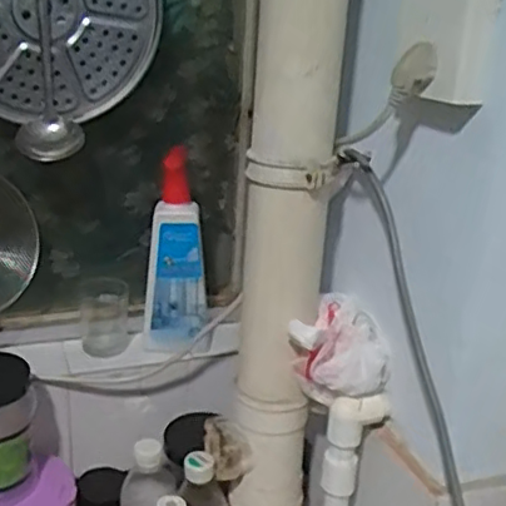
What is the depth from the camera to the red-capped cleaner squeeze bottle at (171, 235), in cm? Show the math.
Edge pixels: (182, 145), (167, 350)
Actual span across the line of sight ~ 24.1 cm
Apparent span = sqrt((182 - 167)**2 + (350 - 145)**2) = 206 px
Focal length ~ 720 px
Depth = focal length * actual span / apparent span = 720 * 24.1 / 206 = 84.2 cm
